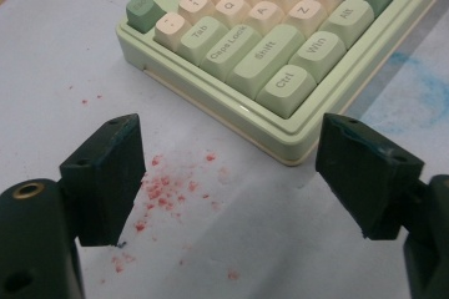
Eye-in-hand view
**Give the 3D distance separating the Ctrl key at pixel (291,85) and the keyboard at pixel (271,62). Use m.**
Just about 0.016 m.

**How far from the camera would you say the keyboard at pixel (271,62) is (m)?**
Depth: 0.124 m.

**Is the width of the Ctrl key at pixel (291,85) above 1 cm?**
yes

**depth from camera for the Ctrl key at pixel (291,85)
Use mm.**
Looks like 117 mm.

